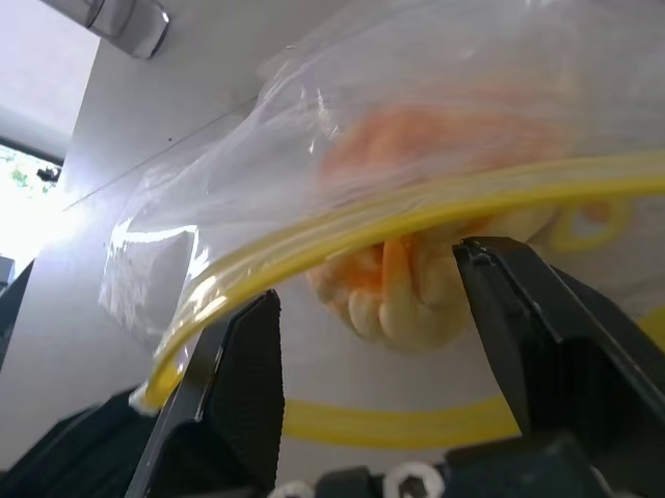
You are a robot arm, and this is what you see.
**Question:** Tell me the distance between the camera and point column 420, row 293.
**Answer:** 0.106 m.

**Question:** Tell me the distance from the viewpoint to the orange snack at column 413, row 279.
**Answer:** 0.105 m.

**Question:** Give me the depth of point column 148, row 23.
**Answer:** Maybe 0.440 m.

**Question:** Quick one: point column 205, row 125 nearer the lens than point column 239, row 304?
**Answer:** nope

**Question:** Is point column 402, row 148 less than 0.2 m from the camera?
**Answer:** yep

**Question:** What is the range offset of point column 78, row 342 behind point column 233, row 302?
**Answer:** Around 0.295 m deeper.

**Question:** Could you work out the distance between point column 239, row 304 and point column 233, row 302?
**Answer:** Roughly 0.002 m.

